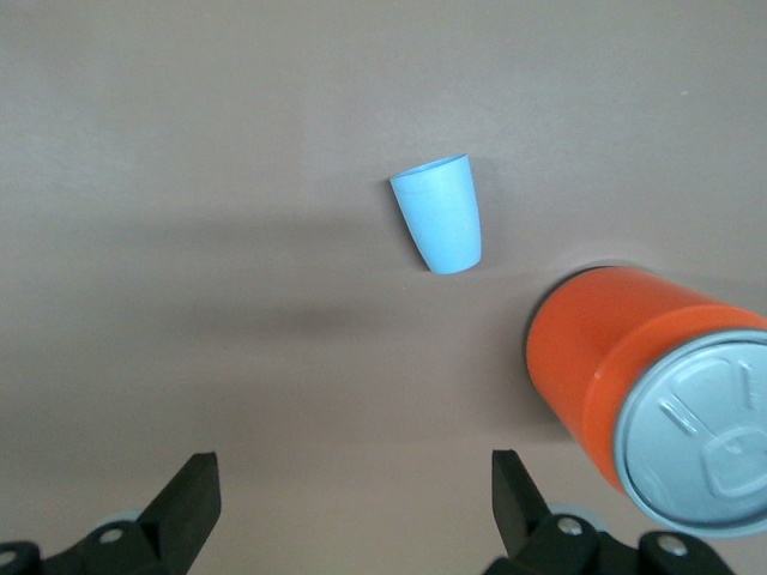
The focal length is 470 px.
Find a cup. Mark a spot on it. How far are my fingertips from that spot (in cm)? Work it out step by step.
Where the fingertips would meet: at (356, 458), depth ≈ 16.4 cm
Cup: at (439, 217), depth ≈ 43.4 cm
Forward = object depth - fingertip depth = 43.4 - 16.4 = 27.0 cm
Right of the fingertips ≈ 6.0 cm
Down from the fingertips ≈ -12.7 cm
Total distance = sqrt(forward^2 + right^2 + down^2) = sqrt(27.0^2 + 6.0^2 + (-12.7)^2) = 30.4 cm
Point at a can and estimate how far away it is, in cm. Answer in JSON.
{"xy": [599, 358], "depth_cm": 36.3}
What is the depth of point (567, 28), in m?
0.45
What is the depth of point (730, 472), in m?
0.33
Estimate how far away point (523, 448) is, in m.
0.56
